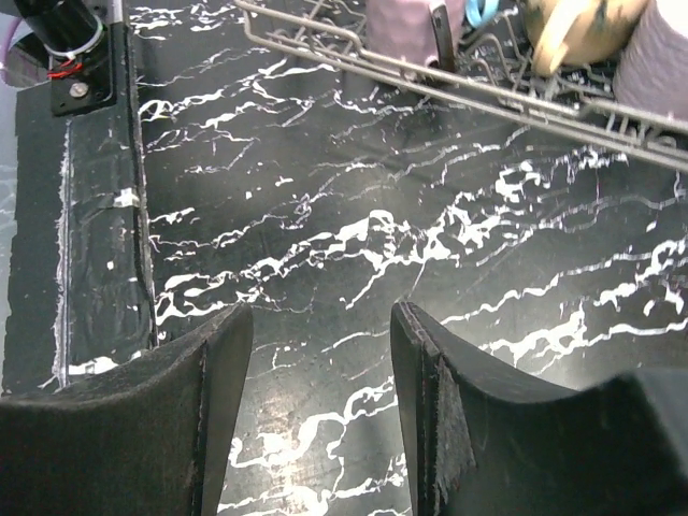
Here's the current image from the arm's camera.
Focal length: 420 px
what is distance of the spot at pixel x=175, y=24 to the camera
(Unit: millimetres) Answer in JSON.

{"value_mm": 482}

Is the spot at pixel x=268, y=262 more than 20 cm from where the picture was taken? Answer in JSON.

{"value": true}

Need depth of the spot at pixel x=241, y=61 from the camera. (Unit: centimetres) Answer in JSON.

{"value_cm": 44.8}

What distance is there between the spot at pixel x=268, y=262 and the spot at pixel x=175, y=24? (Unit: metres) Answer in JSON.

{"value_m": 0.327}

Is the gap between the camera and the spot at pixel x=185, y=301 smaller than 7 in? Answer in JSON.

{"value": false}

